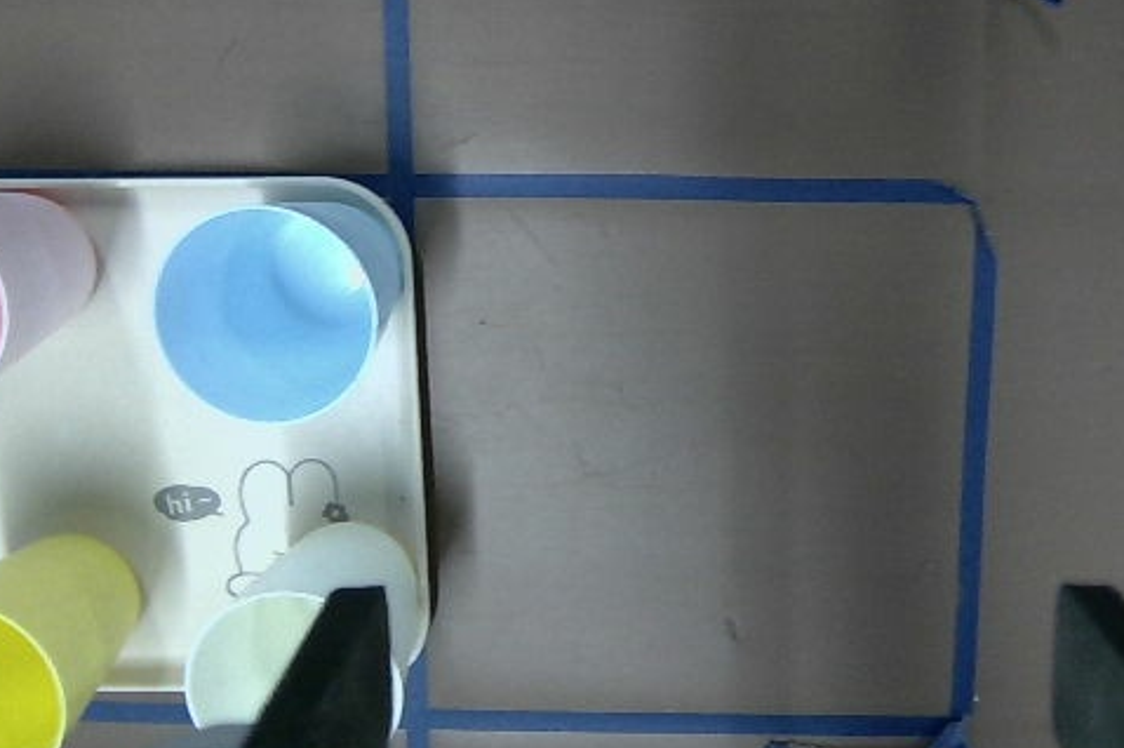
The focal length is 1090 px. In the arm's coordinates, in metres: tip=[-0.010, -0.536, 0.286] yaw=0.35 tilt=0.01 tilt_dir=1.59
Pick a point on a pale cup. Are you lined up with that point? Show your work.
Pale cup: pixel (266, 655)
Where the gripper would land: (681, 282)
Offset right in the picture ≈ -0.170 m
Offset up in the picture ≈ -0.142 m
Picture right, in the arm's axes = (cos(yaw), sin(yaw)) = (cos(0.35), sin(0.35)) = (0.939, 0.343)
Picture up, in the arm's axes = (-sin(yaw), cos(yaw)) = (-0.343, 0.939)
Move = offset right × picture right + offset up × picture up = -0.170 × (0.939, 0.343) + (-0.142) × (-0.343, 0.939) = (-0.111, -0.192) m
Target = tip + move = (-0.010, -0.536) + (-0.111, -0.192) = (-0.121, -0.728) m
Distance to move = √((-0.111)² + (-0.192)²) = 0.222 m
Lined up (within 0.02 m)? 0.222 ≥ 0.02, so no
